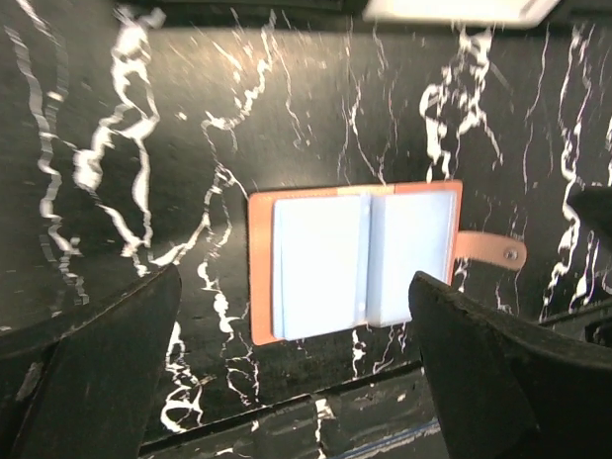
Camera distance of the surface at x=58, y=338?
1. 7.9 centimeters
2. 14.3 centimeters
1
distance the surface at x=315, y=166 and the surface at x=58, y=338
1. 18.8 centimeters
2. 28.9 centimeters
1
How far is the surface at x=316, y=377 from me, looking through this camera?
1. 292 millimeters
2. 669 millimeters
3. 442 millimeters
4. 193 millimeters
1
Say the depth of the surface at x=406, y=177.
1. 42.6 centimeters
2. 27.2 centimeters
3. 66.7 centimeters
2
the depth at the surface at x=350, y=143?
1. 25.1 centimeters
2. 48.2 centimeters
1
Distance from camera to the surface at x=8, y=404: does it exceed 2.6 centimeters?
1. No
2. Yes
2
